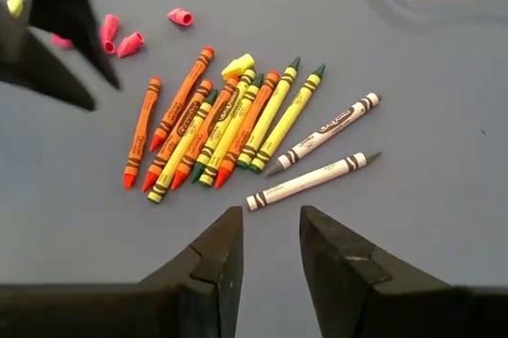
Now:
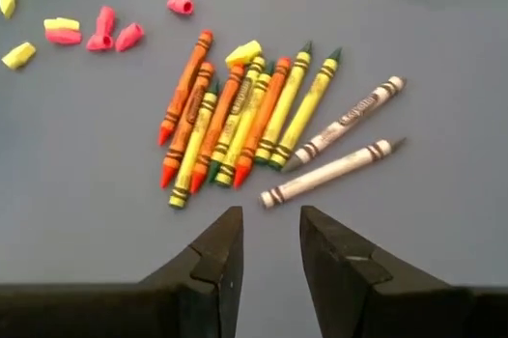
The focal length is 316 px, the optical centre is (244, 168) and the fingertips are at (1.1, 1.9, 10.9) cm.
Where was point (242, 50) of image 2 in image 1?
[237, 63]
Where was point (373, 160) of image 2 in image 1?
[349, 170]
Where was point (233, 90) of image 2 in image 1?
[224, 99]
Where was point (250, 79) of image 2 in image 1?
[238, 89]
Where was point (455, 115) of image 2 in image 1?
[425, 131]
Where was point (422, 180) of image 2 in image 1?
[393, 190]
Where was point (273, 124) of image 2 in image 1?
[257, 131]
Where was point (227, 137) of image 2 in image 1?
[213, 142]
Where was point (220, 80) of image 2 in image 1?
[213, 90]
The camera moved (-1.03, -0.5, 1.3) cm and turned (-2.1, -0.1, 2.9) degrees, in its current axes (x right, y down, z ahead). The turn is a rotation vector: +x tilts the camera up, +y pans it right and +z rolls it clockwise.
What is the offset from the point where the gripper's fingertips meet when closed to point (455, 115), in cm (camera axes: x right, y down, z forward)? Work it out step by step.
Match in image 1: (425, 131)
Lens distortion: small
Without the rotation = (425, 131) rotated by (2.1, 0.1, -2.9) degrees = (424, 110)
Parallax in x = 424 − 455 = -31 px
Pixels from centre = 424 − 244 = 180 px
Depth = (focal length × move right − pixels from centre × move ahead) / parallax = (316 × (-1.03) − 180 × 1.3) / (-31) = (-325.48 − 234) / (-31) = -559.48 / (-31) = 18.0 cm
Right of the camera ≈ 12.2 cm
Down from the camera ≈ -3.1 cm
From the fingertips = (right, down, depth) − fingertips = (12.2, -3.1, 18.0) − (1.1, 1.9, 10.9) = (11.1, -5.0, 7.1) cm
Between the fingers? no
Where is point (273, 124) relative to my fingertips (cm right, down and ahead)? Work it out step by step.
Match in image 1: (257, 131)
Lens distortion: small
Without the rotation = (257, 131) rotated by (2.1, 0.1, -2.9) degrees = (255, 119)
Parallax in x = 255 − 273 = -18 px
Pixels from centre = 255 − 244 = 11 px
Depth = (focal length × move right − pixels from centre × move ahead) / parallax = (316 × (-1.03) − 11 × 1.3) / (-18) = (-325.48 − 14.3) / (-18) = -339.78 / (-18) = 18.9 cm
Right of the camera = (x − centre x) × depth / focal length = (273 − 244) × 18.9 / 316 = 1.7 cm
Down from the camera = (y − centre y) × depth / focal length = (124 − 168) × 18.9 / 316 = -2.6 cm
From the fingertips = (right, down, depth) − fingertips = (1.7, -2.6, 18.9) − (1.1, 1.9, 10.9) = (0.6, -4.5, 8.0) cm
Between the fingers? no
